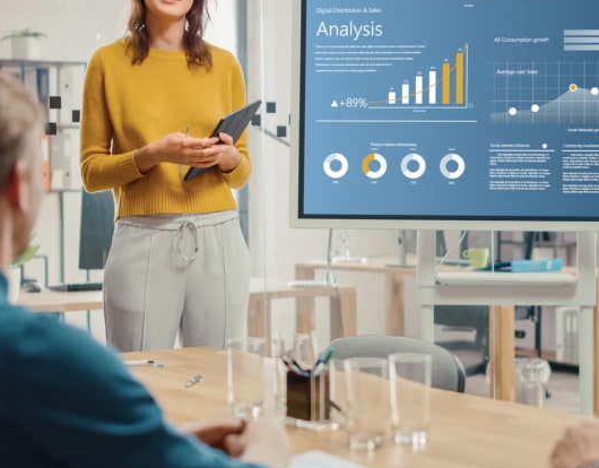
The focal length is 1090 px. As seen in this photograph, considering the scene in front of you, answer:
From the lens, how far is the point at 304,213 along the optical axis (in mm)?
3468

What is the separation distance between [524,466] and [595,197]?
184 cm

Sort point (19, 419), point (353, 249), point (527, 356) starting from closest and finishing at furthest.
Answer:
1. point (19, 419)
2. point (353, 249)
3. point (527, 356)

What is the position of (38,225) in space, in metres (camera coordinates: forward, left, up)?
(4.86, 1.15, 0.04)

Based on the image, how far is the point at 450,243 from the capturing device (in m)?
5.74

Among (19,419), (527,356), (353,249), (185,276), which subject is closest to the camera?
(19,419)

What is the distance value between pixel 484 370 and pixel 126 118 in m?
2.97

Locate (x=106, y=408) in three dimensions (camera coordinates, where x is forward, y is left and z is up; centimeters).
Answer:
(116, 20, -18)

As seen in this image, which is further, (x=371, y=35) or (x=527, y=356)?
(x=527, y=356)

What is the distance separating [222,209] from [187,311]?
13.0 inches

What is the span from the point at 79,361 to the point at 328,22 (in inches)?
97.1

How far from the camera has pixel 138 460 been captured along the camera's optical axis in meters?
1.18

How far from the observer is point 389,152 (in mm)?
3429

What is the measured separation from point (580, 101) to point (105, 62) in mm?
1480

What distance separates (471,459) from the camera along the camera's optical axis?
1664mm

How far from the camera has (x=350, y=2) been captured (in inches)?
136

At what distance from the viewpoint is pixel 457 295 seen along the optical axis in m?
3.50

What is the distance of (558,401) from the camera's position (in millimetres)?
6526

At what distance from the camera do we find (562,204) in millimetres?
3333

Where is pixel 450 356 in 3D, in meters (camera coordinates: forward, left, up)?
(2.61, -0.36, -0.29)

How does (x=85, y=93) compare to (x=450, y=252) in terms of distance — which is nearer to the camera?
(x=85, y=93)

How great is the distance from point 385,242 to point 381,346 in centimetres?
286
